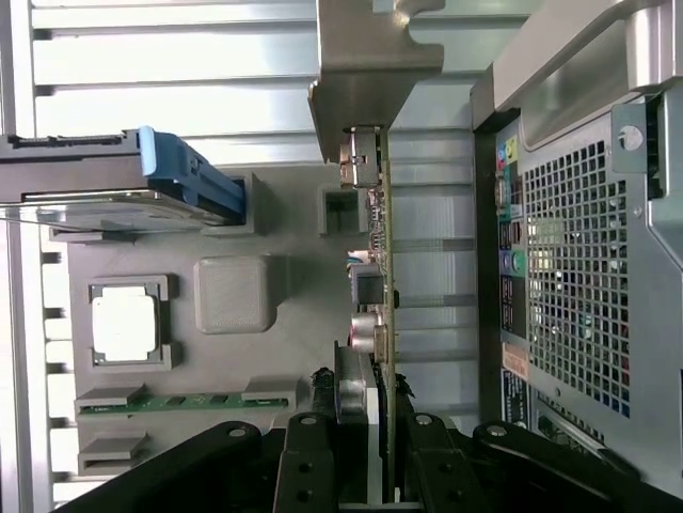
Question: farther from camera: the surface at (189, 242) or the surface at (587, 159)?
Answer: the surface at (189, 242)

Question: farther from camera: the surface at (127, 71) or the surface at (658, 80)?
Answer: the surface at (127, 71)

Question: The surface at (225, 382) — depth?
Answer: around 29.7 cm

Question: the camera and the surface at (65, 33) less than 46 cm apart?
Answer: yep

